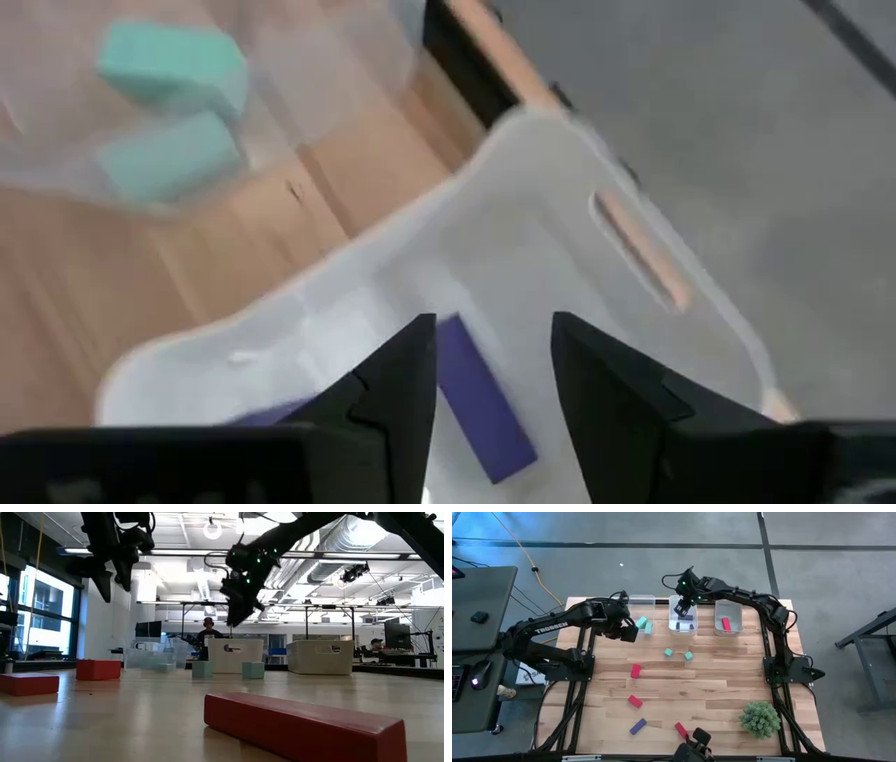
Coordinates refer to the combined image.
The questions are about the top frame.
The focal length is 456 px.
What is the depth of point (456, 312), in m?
0.218
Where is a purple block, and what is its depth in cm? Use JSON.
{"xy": [482, 400], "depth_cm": 21.0}
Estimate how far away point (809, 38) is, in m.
1.284
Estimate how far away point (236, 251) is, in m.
0.239
